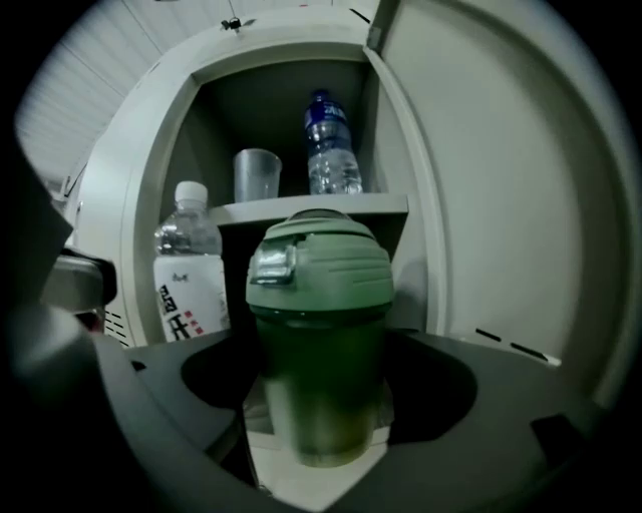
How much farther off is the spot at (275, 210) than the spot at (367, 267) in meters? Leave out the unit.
0.059
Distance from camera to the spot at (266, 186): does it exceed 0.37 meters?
no
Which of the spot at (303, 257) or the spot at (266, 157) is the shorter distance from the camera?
spot at (303, 257)
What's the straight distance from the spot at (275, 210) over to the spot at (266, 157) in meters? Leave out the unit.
0.084
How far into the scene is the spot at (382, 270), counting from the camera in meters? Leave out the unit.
0.086
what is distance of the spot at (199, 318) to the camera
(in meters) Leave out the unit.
0.095
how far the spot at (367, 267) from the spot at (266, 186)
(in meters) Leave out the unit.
0.154
